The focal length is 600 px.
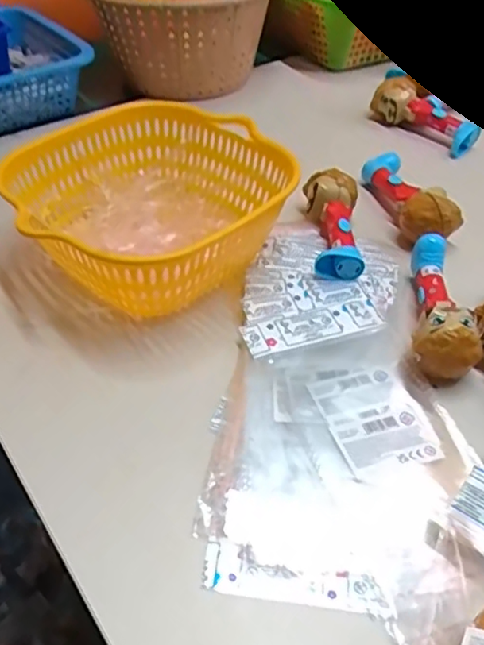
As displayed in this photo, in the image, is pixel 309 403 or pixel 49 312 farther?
pixel 49 312

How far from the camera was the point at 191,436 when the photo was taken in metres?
0.38

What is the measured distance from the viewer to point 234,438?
370mm

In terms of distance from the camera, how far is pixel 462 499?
1.045ft

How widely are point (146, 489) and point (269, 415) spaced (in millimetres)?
90

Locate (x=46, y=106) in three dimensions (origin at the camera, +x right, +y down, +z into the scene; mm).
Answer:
(-224, -247, 691)

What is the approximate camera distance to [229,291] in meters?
0.48

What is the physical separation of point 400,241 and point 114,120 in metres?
0.27

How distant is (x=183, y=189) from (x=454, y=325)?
0.917ft

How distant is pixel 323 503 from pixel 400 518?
4.3 cm

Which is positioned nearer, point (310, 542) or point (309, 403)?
point (310, 542)

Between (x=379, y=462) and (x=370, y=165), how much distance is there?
33.6 cm

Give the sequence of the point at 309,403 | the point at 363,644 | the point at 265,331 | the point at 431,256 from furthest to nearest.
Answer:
the point at 431,256 > the point at 265,331 > the point at 309,403 > the point at 363,644

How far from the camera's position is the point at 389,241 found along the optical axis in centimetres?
53.5

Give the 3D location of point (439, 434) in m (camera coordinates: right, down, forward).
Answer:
(0.124, 0.071, 0.378)

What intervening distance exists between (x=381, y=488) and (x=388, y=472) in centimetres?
1.2

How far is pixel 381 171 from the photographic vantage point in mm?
577

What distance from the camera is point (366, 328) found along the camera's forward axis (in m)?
0.44

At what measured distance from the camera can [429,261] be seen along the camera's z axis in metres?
0.48

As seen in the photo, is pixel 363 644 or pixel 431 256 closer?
pixel 363 644

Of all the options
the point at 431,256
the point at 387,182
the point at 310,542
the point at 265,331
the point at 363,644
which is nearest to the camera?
the point at 363,644

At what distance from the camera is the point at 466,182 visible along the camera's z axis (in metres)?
0.62

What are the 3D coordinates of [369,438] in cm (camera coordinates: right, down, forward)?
(7.9, 7.2, 37.1)
